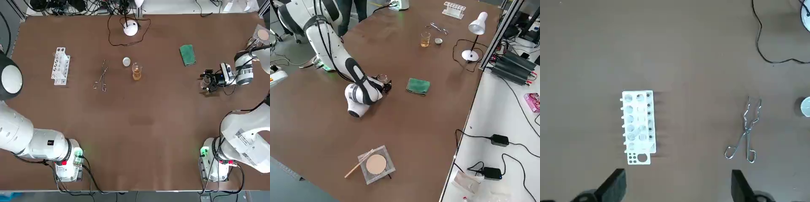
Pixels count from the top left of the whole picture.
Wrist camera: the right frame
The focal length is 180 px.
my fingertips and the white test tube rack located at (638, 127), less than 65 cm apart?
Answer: Yes.
